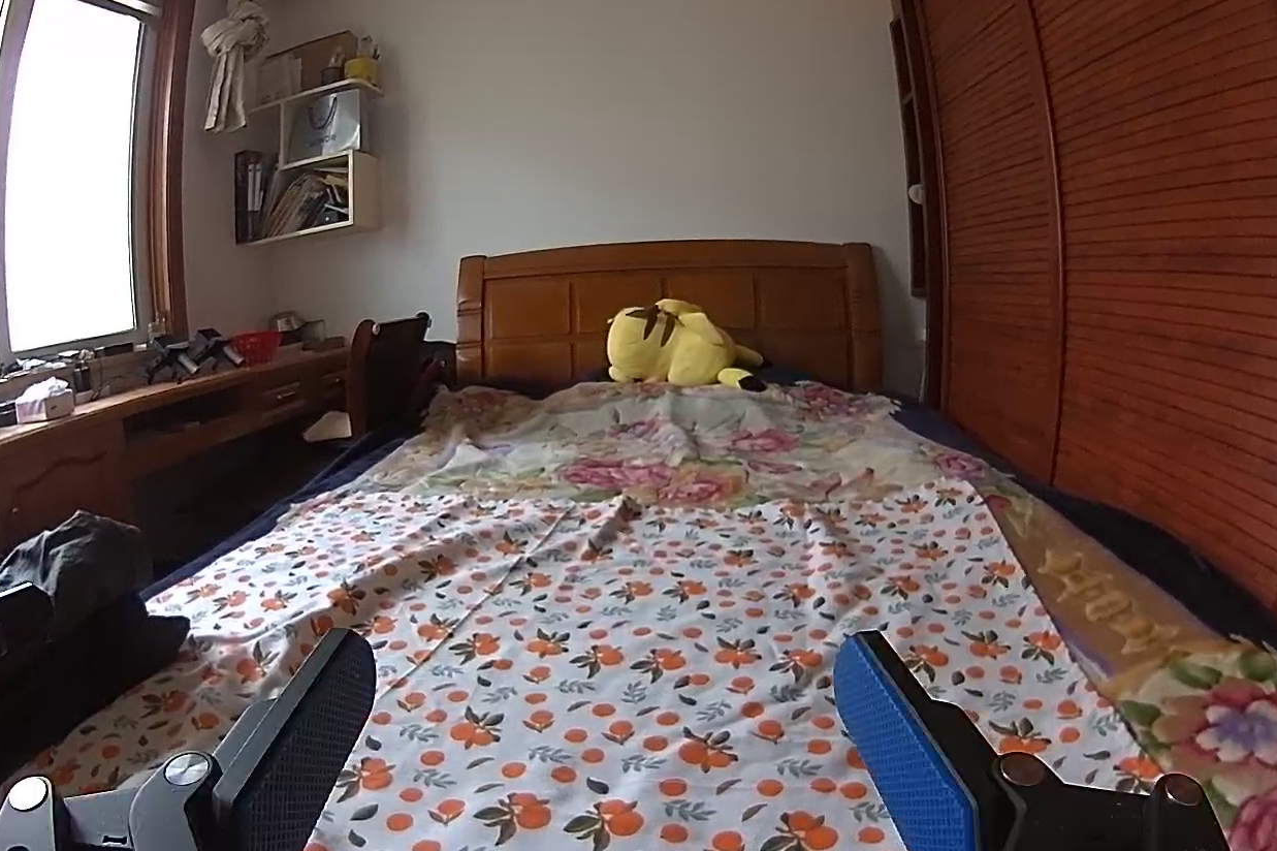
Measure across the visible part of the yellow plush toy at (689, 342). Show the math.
True size ≈ 40.6 cm
Edges: (607, 338), (742, 345)
Apparent size = √((742 − 607)² + (345 − 338)²) = 135 px
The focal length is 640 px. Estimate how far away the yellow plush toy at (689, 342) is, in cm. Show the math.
Distance = focal length × true size ÷ apparent size = 640 × 40.6 ÷ 135 = 192.5 cm
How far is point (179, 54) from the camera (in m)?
1.40
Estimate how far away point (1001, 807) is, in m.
0.07
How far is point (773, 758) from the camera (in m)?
0.43
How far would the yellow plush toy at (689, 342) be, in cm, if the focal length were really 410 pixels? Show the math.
Distance = focal length × true size ÷ apparent size = 410 × 40.6 ÷ 135 = 123.3 cm
